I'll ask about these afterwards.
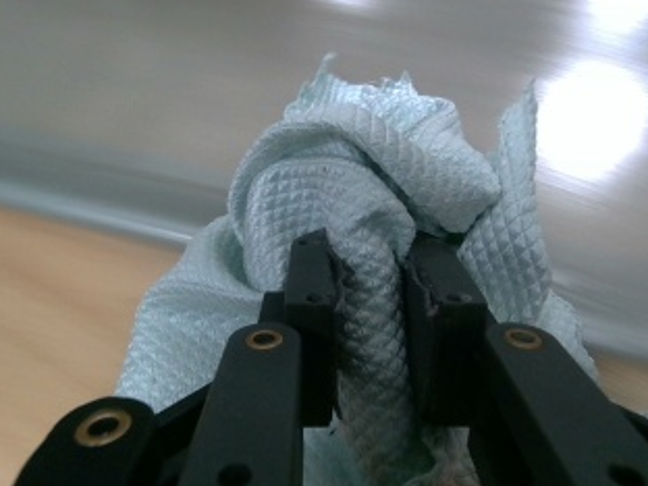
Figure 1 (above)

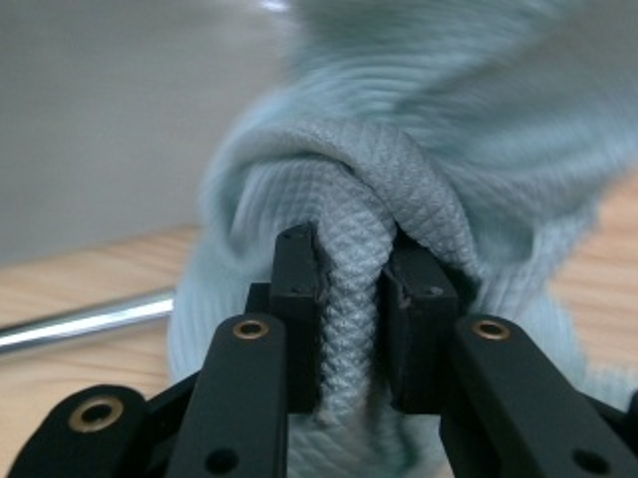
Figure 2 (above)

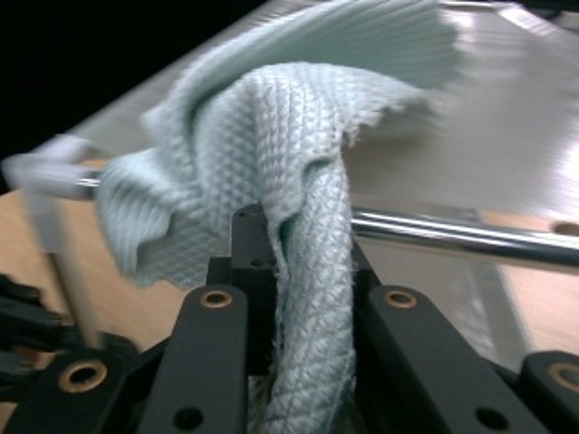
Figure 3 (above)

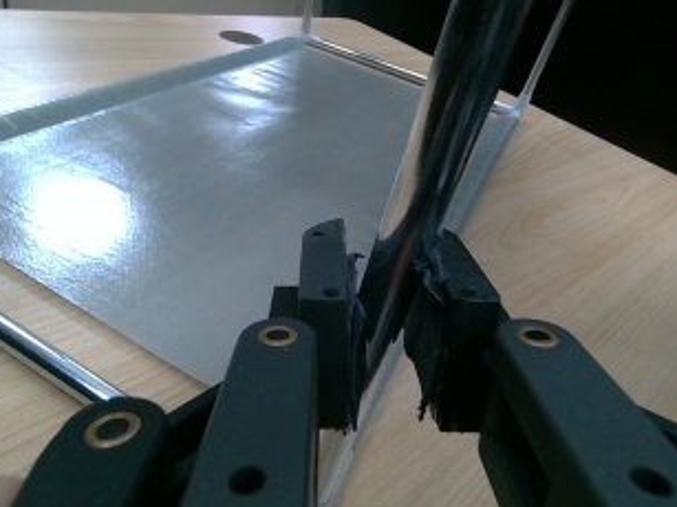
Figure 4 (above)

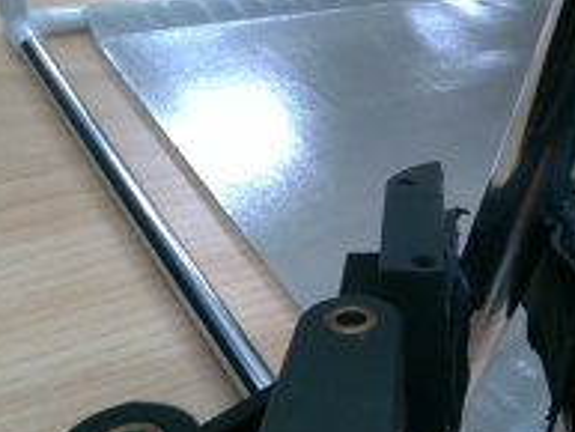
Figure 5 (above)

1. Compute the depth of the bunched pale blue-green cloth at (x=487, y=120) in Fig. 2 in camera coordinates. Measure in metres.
0.098
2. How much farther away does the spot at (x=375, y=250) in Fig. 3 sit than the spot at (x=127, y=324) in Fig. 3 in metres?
0.098
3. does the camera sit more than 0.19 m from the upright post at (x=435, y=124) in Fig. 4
No
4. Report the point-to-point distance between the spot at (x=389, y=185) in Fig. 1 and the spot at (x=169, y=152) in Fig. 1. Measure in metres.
0.095
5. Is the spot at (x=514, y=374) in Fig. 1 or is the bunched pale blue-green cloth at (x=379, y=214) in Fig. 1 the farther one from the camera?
bunched pale blue-green cloth at (x=379, y=214) in Fig. 1
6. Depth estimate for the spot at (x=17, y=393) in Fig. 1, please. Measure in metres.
0.115
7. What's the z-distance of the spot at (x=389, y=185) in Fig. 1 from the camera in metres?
0.096
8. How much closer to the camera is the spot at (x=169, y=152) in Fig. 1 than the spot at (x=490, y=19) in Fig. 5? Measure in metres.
0.229
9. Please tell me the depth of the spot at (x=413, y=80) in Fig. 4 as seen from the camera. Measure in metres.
0.540
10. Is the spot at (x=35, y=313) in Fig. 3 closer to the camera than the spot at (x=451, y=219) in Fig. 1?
No
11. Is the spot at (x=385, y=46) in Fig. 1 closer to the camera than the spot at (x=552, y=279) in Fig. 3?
Yes
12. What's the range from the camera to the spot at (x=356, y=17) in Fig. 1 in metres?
0.203
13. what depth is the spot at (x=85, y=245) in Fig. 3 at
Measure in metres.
0.376
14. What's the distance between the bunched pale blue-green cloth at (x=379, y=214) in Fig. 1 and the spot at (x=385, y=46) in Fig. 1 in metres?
0.128
